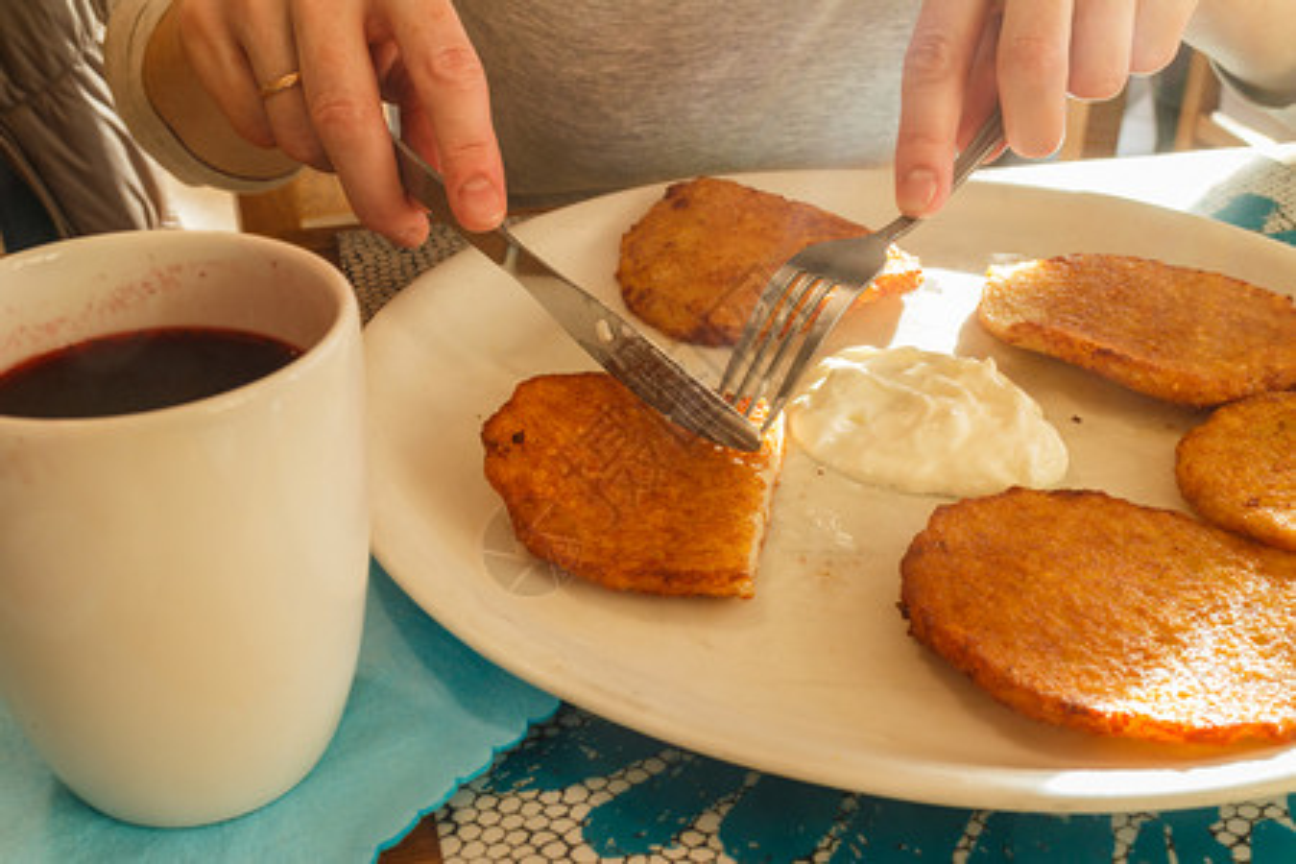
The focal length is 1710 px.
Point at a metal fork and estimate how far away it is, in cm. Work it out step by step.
Position in the image: (819, 300)
Opposite edges: (727, 398), (997, 110)
Apparent span = √((997 − 727)² + (398 − 110)²) = 395 px
Physical span ≈ 12.7 cm
Distance = focal length × physical span / apparent span = 1710 × 12.7 / 395 = 55.0 cm
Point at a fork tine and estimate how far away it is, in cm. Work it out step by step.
Position in the image: (781, 341)
Opposite edges: (741, 410), (819, 277)
Apparent span = √((819 − 741)² + (410 − 277)²) = 154 px
Physical span ≈ 4.9 cm
Distance = focal length × physical span / apparent span = 1710 × 4.9 / 154 = 54.4 cm
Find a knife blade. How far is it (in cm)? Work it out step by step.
Position in the image: (591, 321)
Opposite edges: (393, 139), (753, 450)
Apparent span = √((753 − 393)² + (450 − 139)²) = 476 px
Physical span ≈ 13.8 cm
Distance = focal length × physical span / apparent span = 1710 × 13.8 / 476 = 49.6 cm
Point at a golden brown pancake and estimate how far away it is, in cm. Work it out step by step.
Position in the image: (727, 257)
Opposite edges: (617, 269), (917, 260)
Apparent span = √((917 − 617)² + (269 − 260)²) = 300 px
Physical span ≈ 10.7 cm
Distance = focal length × physical span / apparent span = 1710 × 10.7 / 300 = 61.0 cm
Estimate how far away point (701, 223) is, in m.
0.63
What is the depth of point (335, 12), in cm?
48.5
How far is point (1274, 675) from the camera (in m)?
0.43
